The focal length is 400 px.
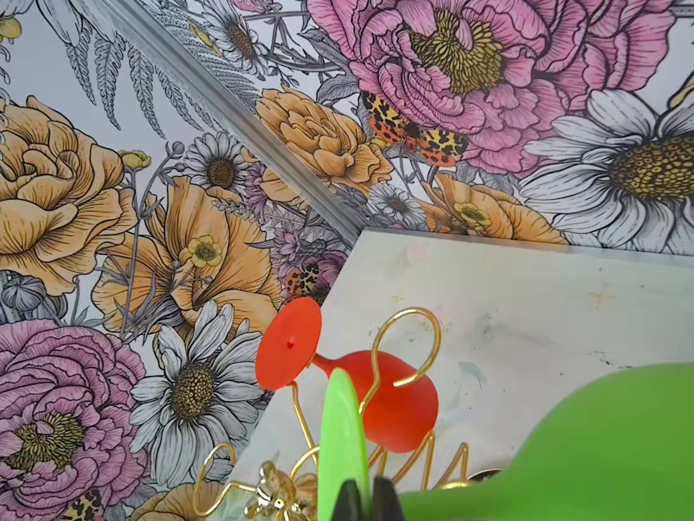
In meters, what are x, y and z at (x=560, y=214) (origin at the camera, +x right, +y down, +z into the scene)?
(0.282, -0.055, 0.516)

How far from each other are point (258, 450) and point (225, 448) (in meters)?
0.112

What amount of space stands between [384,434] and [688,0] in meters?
0.381

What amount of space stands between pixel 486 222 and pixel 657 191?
0.260 meters

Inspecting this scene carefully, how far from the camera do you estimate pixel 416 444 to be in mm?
381

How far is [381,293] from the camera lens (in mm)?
756

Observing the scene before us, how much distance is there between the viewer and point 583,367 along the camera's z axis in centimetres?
45.0

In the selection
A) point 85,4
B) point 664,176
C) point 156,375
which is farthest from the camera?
point 156,375

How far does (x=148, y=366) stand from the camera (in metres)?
0.741

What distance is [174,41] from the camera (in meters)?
0.685

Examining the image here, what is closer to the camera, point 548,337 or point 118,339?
point 548,337

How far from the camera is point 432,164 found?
0.587 metres

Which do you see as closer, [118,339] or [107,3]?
[107,3]

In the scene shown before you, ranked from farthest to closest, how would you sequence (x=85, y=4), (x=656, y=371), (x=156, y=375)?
(x=156, y=375)
(x=85, y=4)
(x=656, y=371)

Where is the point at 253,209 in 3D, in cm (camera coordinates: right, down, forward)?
(-18.6, -9.3, 82.3)

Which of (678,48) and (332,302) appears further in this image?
(332,302)

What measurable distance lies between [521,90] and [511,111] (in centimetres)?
2.9

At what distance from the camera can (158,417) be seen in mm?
760

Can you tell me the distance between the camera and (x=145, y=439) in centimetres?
75.0

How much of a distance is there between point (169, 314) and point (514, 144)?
0.633 m

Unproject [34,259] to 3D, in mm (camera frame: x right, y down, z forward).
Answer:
(-470, 0, 633)

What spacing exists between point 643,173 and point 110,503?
0.930 meters

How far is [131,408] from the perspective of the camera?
0.732 metres
